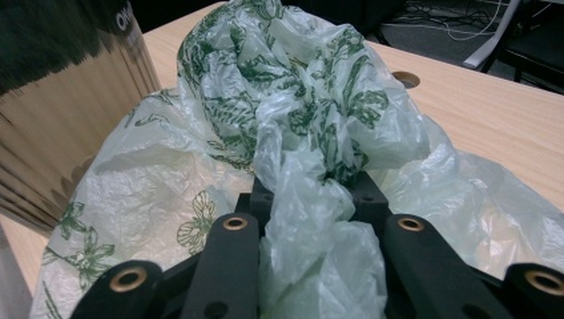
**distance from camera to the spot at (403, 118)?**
9.6 centimeters

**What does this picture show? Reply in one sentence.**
A black gripper holds a crumpled, translucent plastic bag with a leafy print over a light wood-look table, beside a shiny metallic object.

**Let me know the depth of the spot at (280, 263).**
6.9 centimeters

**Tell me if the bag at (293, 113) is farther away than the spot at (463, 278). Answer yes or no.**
yes

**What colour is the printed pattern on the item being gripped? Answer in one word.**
Green

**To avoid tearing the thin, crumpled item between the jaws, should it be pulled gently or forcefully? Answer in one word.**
Gently

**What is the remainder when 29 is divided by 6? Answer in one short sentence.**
The remainder is 5.

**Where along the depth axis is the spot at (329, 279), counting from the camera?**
6.6 centimeters

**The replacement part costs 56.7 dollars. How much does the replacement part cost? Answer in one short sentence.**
The replacement part costs 56.7 dollars.

